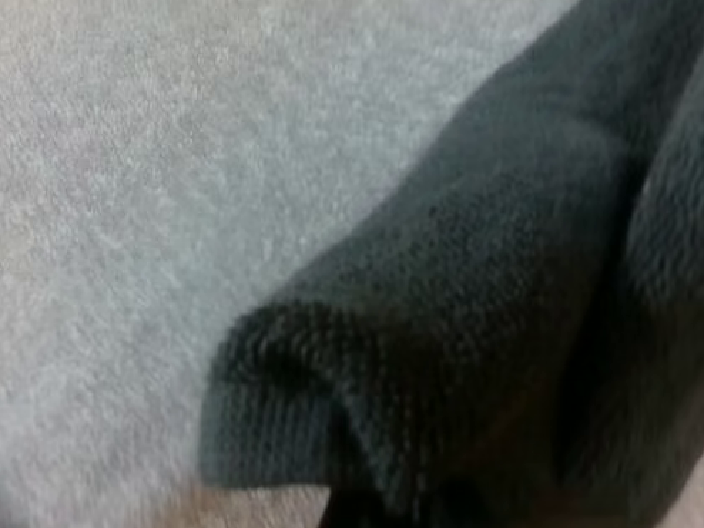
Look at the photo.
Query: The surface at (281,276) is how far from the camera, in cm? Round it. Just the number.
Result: 32
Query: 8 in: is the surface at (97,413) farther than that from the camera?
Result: yep
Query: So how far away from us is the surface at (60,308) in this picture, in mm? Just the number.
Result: 337
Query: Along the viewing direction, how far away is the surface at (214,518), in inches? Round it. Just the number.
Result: 13
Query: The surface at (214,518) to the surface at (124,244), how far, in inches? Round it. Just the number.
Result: 4
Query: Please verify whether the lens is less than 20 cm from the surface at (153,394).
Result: nope
